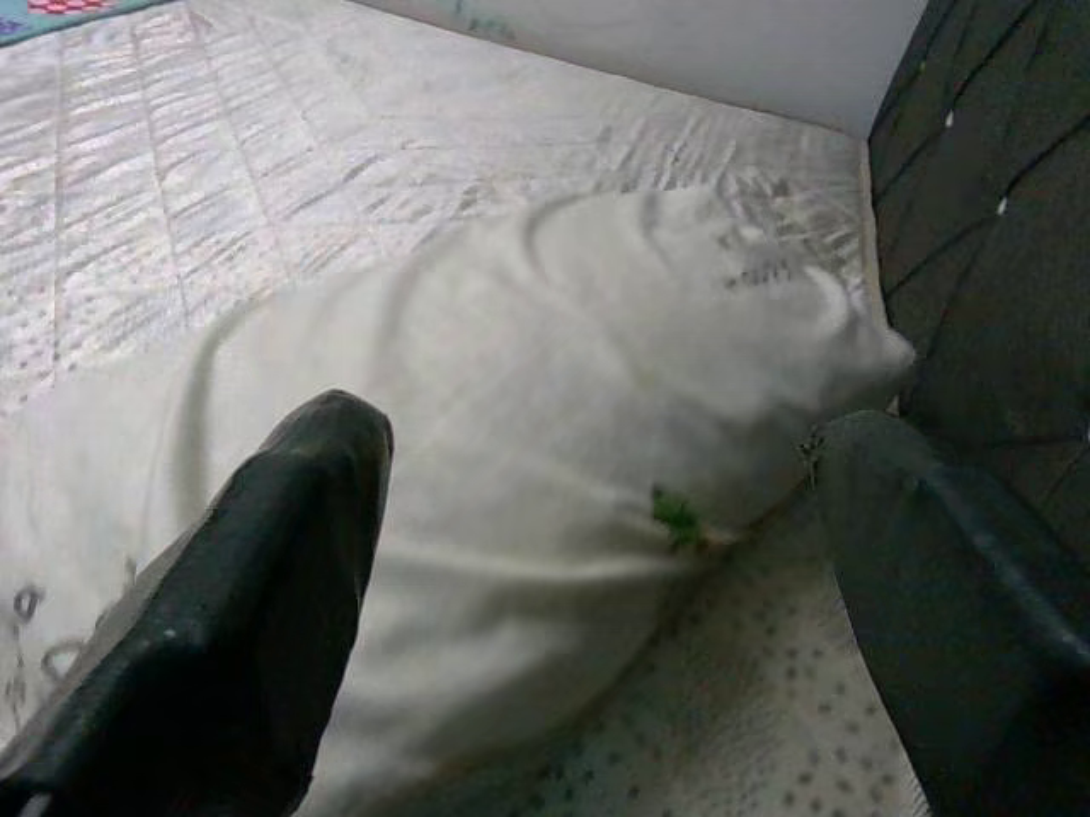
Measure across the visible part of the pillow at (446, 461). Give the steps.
Actual span ≈ 27.5 cm
Edges: (365, 274), (560, 722)
Span in the image = √((560 − 365)² + (722 − 274)²) = 489 px
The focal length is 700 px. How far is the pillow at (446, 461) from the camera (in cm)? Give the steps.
Distance = focal length × actual span ÷ span in the image = 700 × 27.5 ÷ 489 = 39.4 cm
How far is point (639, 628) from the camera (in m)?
0.356
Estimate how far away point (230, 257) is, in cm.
68.6
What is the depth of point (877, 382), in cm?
51.0
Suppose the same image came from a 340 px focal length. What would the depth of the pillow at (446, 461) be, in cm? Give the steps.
Distance = focal length × actual span ÷ span in the image = 340 × 27.5 ÷ 489 = 19.1 cm
